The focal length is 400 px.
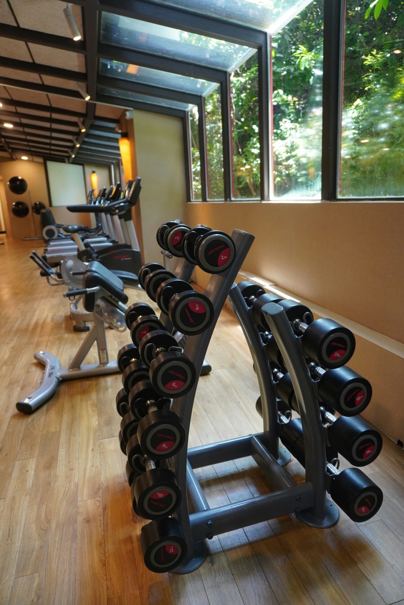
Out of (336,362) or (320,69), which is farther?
(320,69)

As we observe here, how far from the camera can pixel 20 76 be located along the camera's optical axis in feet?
17.1

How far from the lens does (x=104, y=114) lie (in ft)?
21.8

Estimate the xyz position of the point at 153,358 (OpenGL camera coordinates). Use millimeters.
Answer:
(-139, -160, -1154)

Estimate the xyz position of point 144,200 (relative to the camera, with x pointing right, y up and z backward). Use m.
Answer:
(-0.81, 1.44, -5.65)

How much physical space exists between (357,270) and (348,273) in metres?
0.08

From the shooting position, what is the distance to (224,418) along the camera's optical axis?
216 cm

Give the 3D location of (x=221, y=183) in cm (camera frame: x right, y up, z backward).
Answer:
(23, 138, -468)

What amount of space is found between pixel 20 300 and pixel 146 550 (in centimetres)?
430

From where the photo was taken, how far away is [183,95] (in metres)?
4.96

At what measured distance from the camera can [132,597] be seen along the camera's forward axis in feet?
3.96

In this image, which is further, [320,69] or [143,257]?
[143,257]

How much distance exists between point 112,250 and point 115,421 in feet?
9.51

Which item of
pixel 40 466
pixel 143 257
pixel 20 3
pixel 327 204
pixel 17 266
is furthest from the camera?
pixel 17 266

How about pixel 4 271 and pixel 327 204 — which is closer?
pixel 327 204

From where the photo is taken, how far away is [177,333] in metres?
2.85

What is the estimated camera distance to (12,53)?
432 cm

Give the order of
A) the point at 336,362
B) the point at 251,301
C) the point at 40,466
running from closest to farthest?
the point at 336,362 < the point at 251,301 < the point at 40,466

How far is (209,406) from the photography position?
7.48ft

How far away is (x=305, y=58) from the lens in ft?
8.67

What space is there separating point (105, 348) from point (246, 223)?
181 centimetres

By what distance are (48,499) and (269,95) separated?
3.21 meters

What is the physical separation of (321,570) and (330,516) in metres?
0.22
